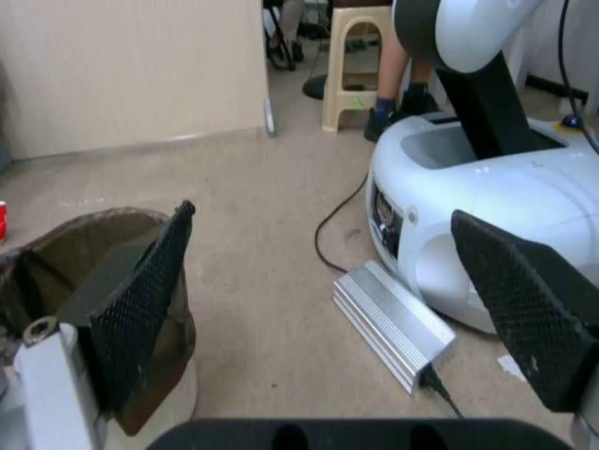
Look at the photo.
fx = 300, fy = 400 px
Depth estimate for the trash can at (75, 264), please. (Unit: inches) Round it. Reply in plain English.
The trash can at (75, 264) is at a depth of 20 inches.
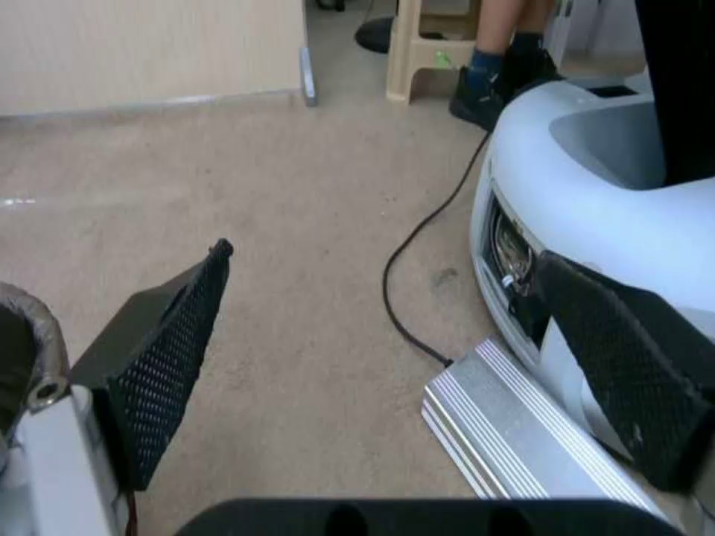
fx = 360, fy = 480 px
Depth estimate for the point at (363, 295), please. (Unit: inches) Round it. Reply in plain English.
The point at (363, 295) is at a depth of 25 inches.
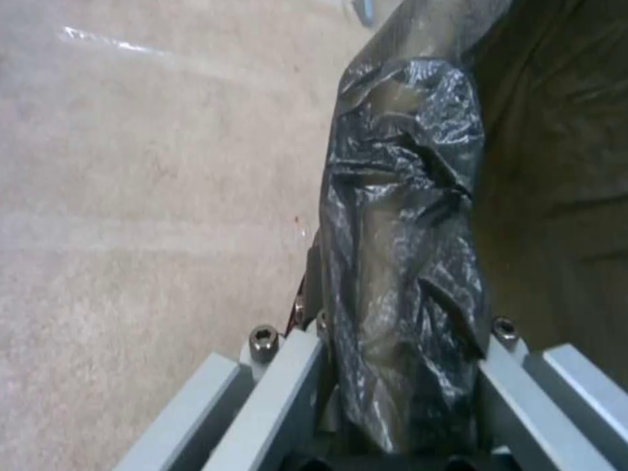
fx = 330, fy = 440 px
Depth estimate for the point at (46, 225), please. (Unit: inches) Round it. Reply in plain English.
The point at (46, 225) is at a depth of 18 inches.
